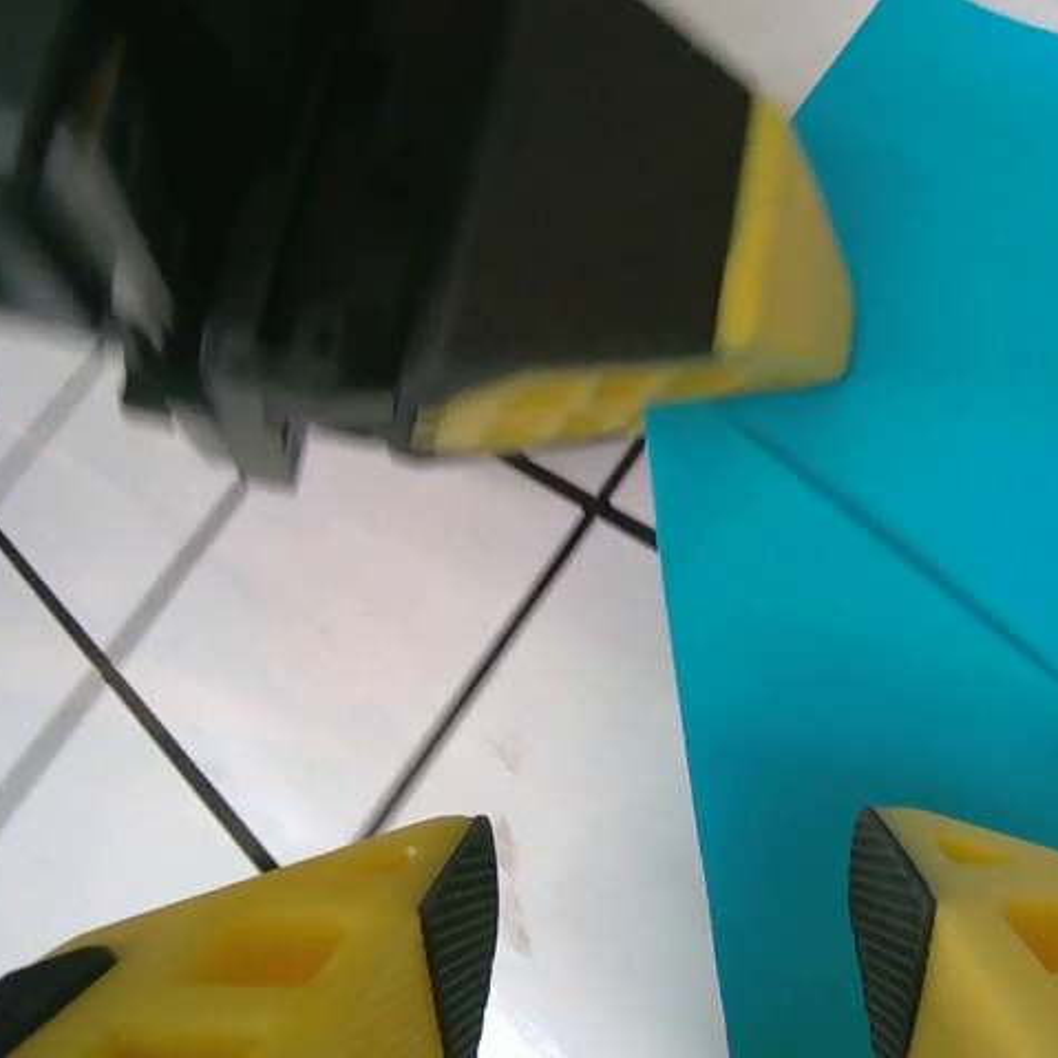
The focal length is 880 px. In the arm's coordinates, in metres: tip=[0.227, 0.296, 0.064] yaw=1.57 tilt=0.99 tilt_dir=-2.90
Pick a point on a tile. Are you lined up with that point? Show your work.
Tile: pixel (570, 754)
Spot straight below the gripper: (770, 894)
Gap right in the image: about -0.041 m
Gap up in the image: about 0.028 m
Image right, in the arm's axes = (cos(yaw), sin(yaw)) = (cos(1.57), sin(1.57)) = (0.001, 1.000)
Image up, in the arm's axes = (-sin(yaw), cos(yaw)) = (-1.000, 0.001)
Move = gap right * image right + gap up * image up = -0.041 * (0.001, 1.000) + 0.028 * (-1.000, 0.001) = (-0.028, -0.041) m
Target = tip + move = (0.227, 0.296) + (-0.028, -0.041) = (0.199, 0.255) m
Distance to move = sqrt((-0.028)^2 + (-0.041)^2) = 0.050 m
Lined up (within 0.02 m)? 0.050 >= 0.02, so no
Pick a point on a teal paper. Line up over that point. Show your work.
Teal paper: pixel (844, 688)
Spot straight below the gripper: (770, 894)
Gap right in the image: about 0.014 m
Gap up in the image: about 0.027 m
Image right, in the arm's axes = (cos(yaw), sin(yaw)) = (cos(1.57), sin(1.57)) = (0.001, 1.000)
Image up, in the arm's axes = (-sin(yaw), cos(yaw)) = (-1.000, 0.001)
Move = gap right * image right + gap up * image up = 0.014 * (0.001, 1.000) + 0.027 * (-1.000, 0.001) = (-0.027, 0.014) m
Target = tip + move = (0.227, 0.296) + (-0.027, 0.014) = (0.200, 0.310) m
Distance to move = sqrt((-0.027)^2 + 0.014^2) = 0.030 m
Lined up already (within 0.02 m)? 0.030 >= 0.02, so no
